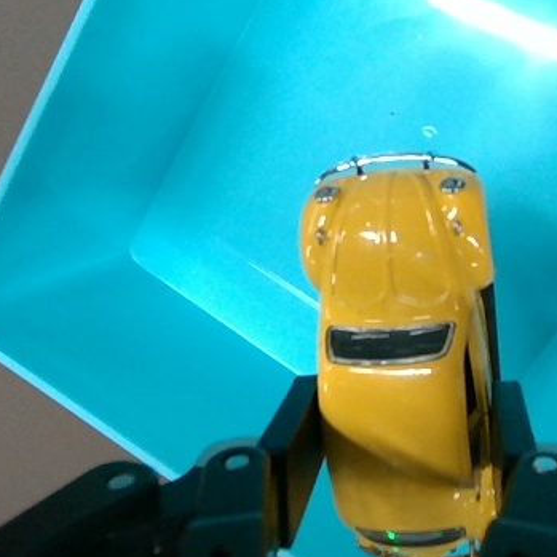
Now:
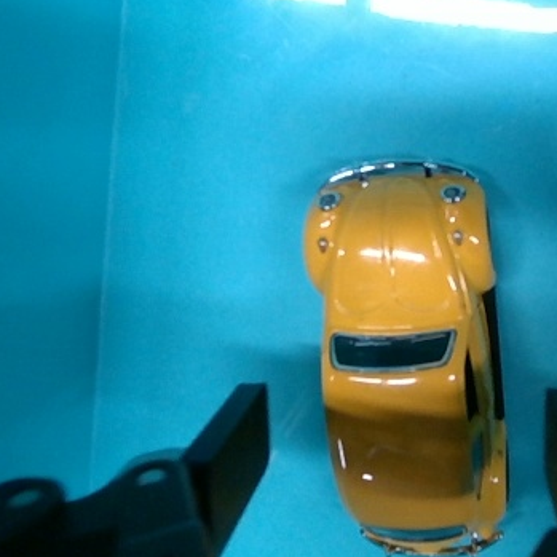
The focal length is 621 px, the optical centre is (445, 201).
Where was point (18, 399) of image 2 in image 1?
[170, 91]
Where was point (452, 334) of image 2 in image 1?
moved
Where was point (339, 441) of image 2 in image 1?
moved
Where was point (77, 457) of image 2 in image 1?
[170, 147]
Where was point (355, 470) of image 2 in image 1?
moved
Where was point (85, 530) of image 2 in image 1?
on the gripper
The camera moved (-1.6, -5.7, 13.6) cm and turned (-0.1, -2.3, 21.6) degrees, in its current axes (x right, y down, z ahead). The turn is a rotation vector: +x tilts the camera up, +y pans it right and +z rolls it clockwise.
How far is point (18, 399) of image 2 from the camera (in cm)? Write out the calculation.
In image 1: (170, 91)
Lens distortion: too large to triangulate
Depth by eye ≈ 16.4 cm
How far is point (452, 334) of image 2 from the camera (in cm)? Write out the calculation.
In image 1: it moved, so can't triangulate
Depth by eye ≈ 14.3 cm
